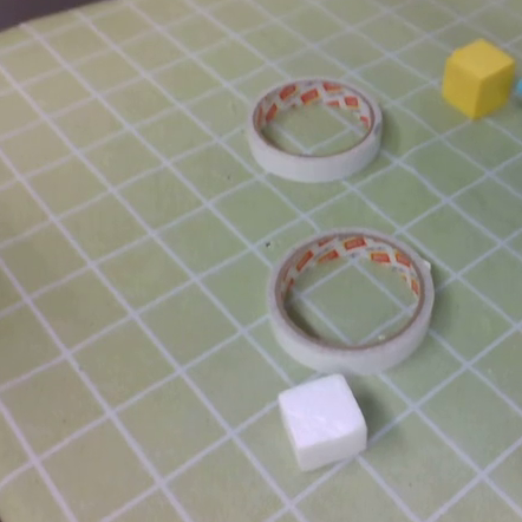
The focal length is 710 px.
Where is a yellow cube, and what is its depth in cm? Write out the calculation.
Pixel: (477, 74)
Edges: (458, 109), (499, 47)
Size in the image = sqrt((499 - 458)**2 + (109 - 47)**2) = 74 px
Actual size ~ 5.4 cm
Depth = focal length * actual size / size in the image = 710 * 5.4 / 74 = 51.8 cm
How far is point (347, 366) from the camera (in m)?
0.39
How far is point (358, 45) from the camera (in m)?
0.61
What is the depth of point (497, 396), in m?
0.39
